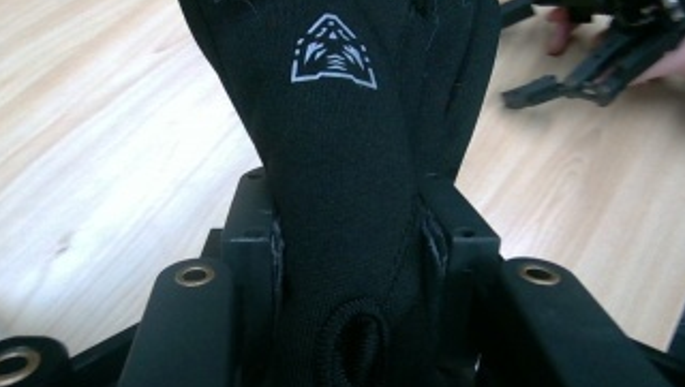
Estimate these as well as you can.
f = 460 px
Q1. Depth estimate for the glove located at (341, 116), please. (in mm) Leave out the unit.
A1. 95

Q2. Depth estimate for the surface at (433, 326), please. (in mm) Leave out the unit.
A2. 89

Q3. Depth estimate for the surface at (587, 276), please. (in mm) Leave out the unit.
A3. 346

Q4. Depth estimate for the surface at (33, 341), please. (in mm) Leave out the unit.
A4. 60

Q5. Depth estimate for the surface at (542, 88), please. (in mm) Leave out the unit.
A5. 355

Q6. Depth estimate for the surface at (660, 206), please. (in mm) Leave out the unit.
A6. 386

